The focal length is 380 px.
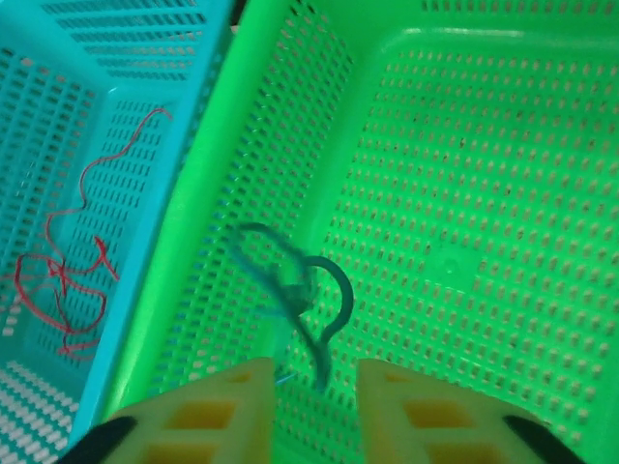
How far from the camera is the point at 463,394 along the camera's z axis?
0.231ft

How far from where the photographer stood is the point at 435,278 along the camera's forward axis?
0.231 metres

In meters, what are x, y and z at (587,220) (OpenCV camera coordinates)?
(0.151, -0.008, 0.205)

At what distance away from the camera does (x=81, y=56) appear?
13.91 inches

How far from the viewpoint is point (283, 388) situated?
25.6 cm

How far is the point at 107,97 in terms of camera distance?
15.15 inches

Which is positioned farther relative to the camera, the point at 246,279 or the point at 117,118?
the point at 117,118

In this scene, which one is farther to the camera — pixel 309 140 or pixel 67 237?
pixel 67 237

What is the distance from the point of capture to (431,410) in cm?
7.2

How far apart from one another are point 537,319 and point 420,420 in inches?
6.63

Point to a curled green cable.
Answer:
(298, 295)

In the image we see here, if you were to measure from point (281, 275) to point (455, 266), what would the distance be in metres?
0.110

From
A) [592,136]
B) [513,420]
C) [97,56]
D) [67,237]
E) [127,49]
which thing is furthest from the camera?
[67,237]

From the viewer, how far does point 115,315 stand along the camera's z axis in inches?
7.45

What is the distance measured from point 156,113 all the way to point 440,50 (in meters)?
0.256

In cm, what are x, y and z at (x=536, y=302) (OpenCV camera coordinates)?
(12.4, 3.7, 20.7)

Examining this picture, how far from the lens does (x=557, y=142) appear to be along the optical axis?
0.217 meters

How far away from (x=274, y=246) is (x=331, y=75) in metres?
0.118
